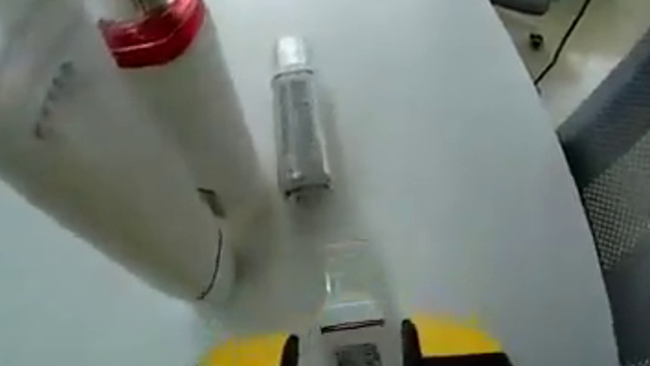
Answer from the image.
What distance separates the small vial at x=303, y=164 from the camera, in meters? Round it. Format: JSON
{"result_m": 0.20}

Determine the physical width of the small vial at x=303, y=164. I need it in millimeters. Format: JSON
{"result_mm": 26}

